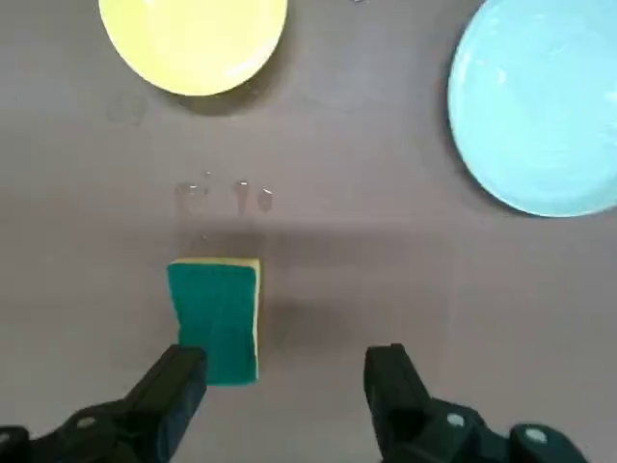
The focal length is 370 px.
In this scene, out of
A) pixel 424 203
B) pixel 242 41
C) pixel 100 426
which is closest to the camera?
pixel 100 426

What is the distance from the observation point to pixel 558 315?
1.042 feet

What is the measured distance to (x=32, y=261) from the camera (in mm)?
311

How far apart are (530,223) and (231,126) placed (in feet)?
0.830

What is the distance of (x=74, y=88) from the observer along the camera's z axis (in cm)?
28.5

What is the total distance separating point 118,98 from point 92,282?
15.2cm

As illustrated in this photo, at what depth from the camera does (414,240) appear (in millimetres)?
306

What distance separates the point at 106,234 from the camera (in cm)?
30.7

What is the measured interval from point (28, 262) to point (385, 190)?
303 millimetres

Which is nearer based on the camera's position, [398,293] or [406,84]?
[406,84]

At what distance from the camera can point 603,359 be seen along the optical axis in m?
0.325

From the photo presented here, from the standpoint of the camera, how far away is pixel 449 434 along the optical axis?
0.282ft

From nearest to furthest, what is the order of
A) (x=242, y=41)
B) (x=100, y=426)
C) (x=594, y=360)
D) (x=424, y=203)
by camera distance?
(x=100, y=426), (x=242, y=41), (x=424, y=203), (x=594, y=360)

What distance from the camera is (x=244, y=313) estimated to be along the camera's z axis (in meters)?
0.287

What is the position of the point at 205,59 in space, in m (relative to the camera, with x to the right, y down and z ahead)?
(-0.078, -0.130, 0.273)

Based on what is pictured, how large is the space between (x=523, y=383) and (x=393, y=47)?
306mm

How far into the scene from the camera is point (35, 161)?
29.5cm

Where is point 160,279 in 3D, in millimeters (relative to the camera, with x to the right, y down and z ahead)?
(-127, 37, 314)

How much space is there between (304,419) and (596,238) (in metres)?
0.294

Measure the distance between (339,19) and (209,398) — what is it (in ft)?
1.093

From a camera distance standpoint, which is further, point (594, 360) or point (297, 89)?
point (594, 360)

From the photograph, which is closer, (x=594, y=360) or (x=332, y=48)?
(x=332, y=48)

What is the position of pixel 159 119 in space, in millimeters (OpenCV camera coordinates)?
(-118, -91, 289)
